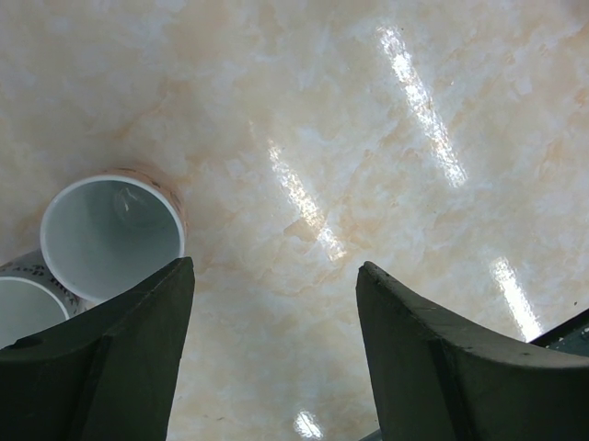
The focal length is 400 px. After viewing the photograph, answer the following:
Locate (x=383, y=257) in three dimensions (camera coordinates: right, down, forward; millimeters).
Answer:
(81, 34, 370)

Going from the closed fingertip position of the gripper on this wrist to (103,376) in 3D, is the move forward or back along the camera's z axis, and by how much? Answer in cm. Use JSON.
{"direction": "back", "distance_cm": 7.9}

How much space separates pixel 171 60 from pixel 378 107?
0.17 m

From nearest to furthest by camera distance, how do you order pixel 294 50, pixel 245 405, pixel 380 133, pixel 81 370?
pixel 81 370
pixel 294 50
pixel 380 133
pixel 245 405

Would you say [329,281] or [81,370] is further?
[329,281]

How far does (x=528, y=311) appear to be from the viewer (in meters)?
0.41

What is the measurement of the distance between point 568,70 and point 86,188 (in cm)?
38.8

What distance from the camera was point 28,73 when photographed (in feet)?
0.92

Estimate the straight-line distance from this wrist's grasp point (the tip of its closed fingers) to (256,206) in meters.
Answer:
0.19

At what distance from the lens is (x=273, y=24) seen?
297 mm

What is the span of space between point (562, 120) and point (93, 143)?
39.6cm

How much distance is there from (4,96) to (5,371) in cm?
31.8

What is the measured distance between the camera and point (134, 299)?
0.10 meters

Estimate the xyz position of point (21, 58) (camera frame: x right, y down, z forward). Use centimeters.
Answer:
(-19.9, -11.9, 27.6)

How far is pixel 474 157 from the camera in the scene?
1.163 feet

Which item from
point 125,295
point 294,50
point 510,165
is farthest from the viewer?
point 510,165

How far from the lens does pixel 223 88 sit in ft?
1.00

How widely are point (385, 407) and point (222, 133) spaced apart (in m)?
0.25

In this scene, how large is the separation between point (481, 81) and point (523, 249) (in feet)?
0.54

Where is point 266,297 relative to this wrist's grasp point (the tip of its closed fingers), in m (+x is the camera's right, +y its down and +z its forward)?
(-0.017, 0.051, 0.214)

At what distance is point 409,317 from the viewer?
9.5cm

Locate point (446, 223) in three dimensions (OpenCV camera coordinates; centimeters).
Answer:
(13.8, 0.3, 36.9)

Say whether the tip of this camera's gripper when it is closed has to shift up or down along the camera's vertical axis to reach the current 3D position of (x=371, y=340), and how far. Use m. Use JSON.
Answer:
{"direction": "down", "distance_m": 0.019}

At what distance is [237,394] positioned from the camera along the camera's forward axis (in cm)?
38.9

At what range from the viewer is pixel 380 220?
35.8 cm

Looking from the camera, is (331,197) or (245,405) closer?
(331,197)

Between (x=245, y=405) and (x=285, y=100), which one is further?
(x=245, y=405)
